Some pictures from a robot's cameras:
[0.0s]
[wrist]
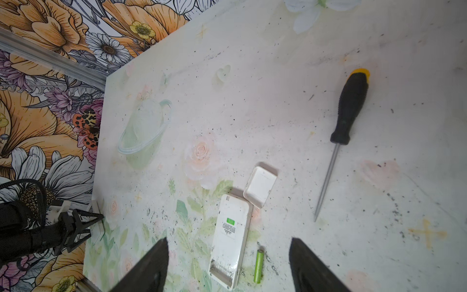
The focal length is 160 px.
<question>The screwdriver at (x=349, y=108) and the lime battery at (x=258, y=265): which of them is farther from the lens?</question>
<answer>the lime battery</answer>
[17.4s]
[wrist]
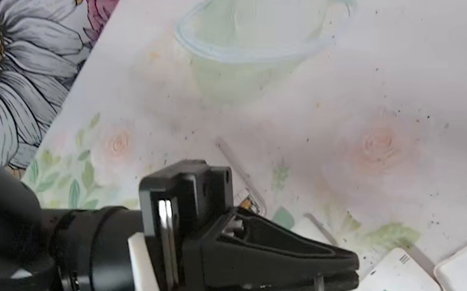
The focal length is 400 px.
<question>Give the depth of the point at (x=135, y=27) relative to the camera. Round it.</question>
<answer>roughly 71 cm</answer>
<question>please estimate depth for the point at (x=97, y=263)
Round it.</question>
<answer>roughly 21 cm</answer>
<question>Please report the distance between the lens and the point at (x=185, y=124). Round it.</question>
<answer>roughly 56 cm</answer>
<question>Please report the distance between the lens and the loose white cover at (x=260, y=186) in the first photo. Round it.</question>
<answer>roughly 26 cm</answer>
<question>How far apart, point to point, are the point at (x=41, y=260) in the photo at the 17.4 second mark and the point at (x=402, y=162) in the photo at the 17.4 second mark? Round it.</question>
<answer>roughly 31 cm</answer>
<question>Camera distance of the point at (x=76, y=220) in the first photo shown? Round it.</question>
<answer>roughly 46 cm</answer>
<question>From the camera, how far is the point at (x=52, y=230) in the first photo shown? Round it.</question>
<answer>roughly 43 cm</answer>
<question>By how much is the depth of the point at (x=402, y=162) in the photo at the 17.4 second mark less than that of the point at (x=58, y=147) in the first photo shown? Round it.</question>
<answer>20 cm</answer>
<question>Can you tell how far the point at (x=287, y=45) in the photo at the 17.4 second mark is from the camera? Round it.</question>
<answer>roughly 51 cm</answer>
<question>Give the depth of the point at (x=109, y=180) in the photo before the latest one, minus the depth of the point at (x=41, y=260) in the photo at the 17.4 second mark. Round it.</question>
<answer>34 cm</answer>
